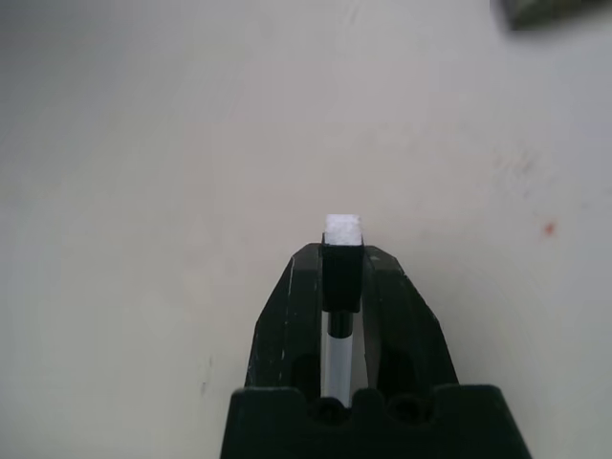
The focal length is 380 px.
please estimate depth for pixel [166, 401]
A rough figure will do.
17 cm
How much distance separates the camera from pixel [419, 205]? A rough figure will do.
17 cm
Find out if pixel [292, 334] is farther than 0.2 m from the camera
no
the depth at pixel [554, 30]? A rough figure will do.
18 cm
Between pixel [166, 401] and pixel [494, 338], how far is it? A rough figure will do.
15 cm
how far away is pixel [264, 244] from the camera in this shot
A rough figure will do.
17 cm
